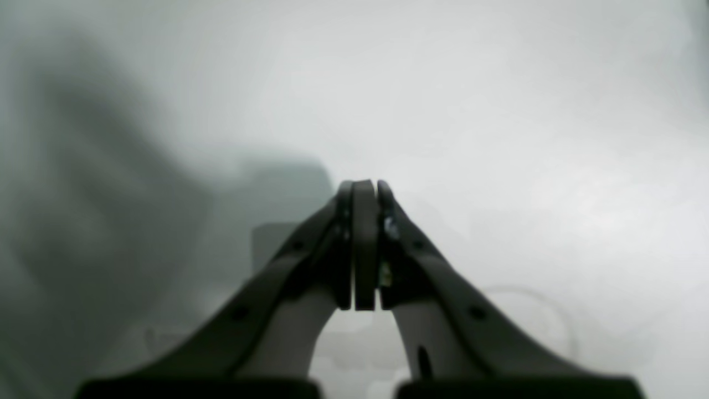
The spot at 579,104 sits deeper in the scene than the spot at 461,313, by 64 mm.
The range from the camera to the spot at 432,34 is 134 mm.
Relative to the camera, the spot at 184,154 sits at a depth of 159 mm.
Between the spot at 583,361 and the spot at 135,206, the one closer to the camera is the spot at 583,361.
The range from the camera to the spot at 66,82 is 168 mm.
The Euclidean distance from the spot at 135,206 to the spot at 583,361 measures 242 mm.
